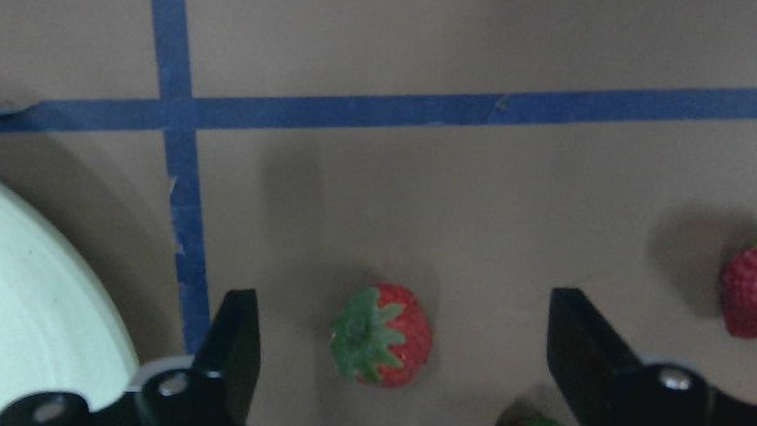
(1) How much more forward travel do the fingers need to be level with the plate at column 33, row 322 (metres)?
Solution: 0.026 metres
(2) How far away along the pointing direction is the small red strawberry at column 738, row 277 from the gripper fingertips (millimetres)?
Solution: 33 millimetres
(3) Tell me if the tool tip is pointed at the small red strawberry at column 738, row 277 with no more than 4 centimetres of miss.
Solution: no
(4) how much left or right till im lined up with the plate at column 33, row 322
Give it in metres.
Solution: left: 0.117 metres
